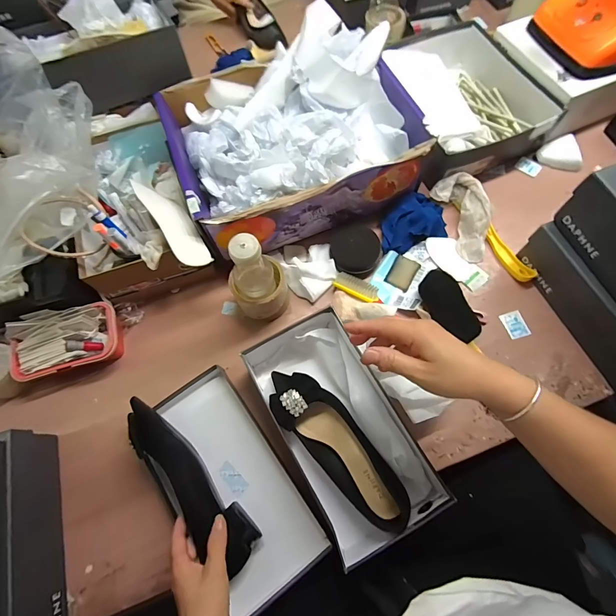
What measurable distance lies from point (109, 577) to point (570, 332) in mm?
789

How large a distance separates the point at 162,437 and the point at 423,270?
0.501 metres

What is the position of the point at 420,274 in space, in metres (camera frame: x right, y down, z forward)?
(0.202, -0.061, 0.616)

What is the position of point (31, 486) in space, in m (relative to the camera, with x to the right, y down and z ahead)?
(-0.381, 0.245, 0.470)

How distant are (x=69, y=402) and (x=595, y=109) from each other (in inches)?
43.12

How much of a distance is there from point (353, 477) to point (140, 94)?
73.6 centimetres

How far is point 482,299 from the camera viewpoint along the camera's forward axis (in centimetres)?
59.1

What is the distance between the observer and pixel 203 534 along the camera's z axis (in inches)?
16.85

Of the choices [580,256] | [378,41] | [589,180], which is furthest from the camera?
[378,41]

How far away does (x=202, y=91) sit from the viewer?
0.633 meters

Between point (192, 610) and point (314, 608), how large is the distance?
10.04 inches

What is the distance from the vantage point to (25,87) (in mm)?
533

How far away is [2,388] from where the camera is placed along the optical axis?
55.9cm

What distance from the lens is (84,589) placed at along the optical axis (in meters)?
0.468

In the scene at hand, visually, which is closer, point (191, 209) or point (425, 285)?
point (191, 209)

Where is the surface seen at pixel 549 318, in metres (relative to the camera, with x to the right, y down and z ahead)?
(0.407, 0.018, 0.577)

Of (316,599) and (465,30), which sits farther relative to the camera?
(465,30)

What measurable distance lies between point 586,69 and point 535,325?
47.0cm

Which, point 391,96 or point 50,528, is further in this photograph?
point 391,96

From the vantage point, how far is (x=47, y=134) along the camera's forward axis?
534mm

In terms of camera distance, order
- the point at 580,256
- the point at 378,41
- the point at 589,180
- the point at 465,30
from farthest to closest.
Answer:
the point at 465,30 → the point at 378,41 → the point at 580,256 → the point at 589,180

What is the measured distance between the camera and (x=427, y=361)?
1.031ft

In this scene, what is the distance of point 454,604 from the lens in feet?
1.138
